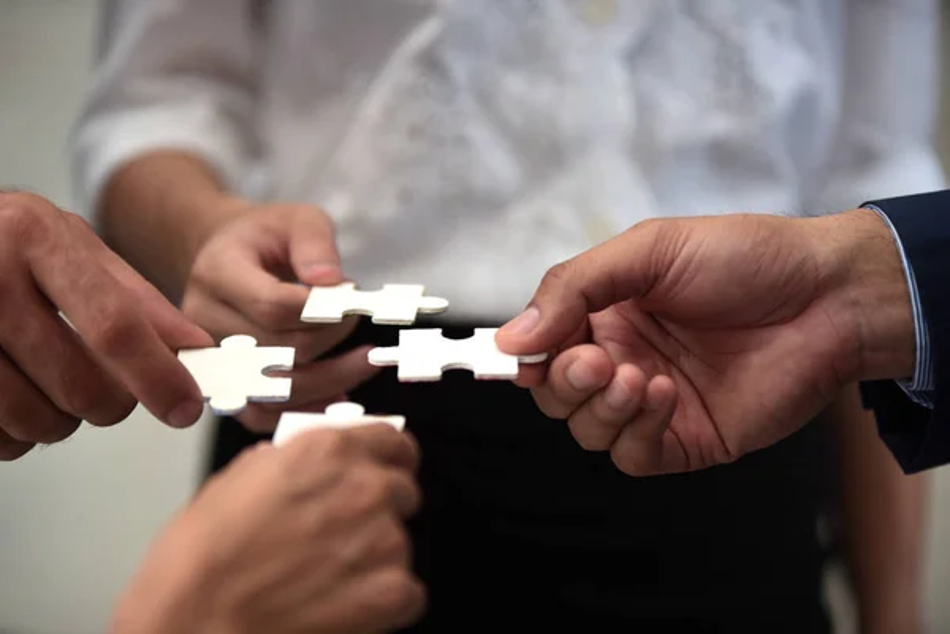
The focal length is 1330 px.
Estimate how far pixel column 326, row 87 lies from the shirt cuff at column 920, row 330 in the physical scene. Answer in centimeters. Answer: Close to 28.6cm.
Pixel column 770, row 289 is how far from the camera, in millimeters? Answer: The camera is 495mm from pixel column 770, row 289.
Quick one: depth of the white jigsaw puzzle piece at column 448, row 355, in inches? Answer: The camera is 18.8in from the white jigsaw puzzle piece at column 448, row 355.
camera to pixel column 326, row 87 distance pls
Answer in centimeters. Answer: Roughly 61.5cm.
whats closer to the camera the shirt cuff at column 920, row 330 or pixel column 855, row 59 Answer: Pretty sure it's the shirt cuff at column 920, row 330.
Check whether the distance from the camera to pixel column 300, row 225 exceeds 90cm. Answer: nope
